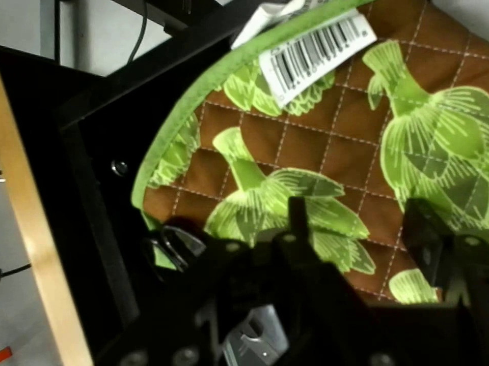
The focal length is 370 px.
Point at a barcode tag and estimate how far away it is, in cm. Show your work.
Location: (316, 56)
Opposite edges: (302, 35), (329, 72)
Size in the image = sqrt((329 - 302)**2 + (72 - 35)**2) = 46 px
Physical size ~ 2.0 cm
Depth = focal length * physical size / size in the image = 370 * 2.0 / 46 = 16.1 cm
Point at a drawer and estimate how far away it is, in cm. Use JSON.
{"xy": [29, 213], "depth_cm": 17.7}
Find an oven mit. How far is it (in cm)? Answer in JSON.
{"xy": [352, 153], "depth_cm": 16.7}
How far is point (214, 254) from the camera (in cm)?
12.0
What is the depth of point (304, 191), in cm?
17.5
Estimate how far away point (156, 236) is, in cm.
19.5
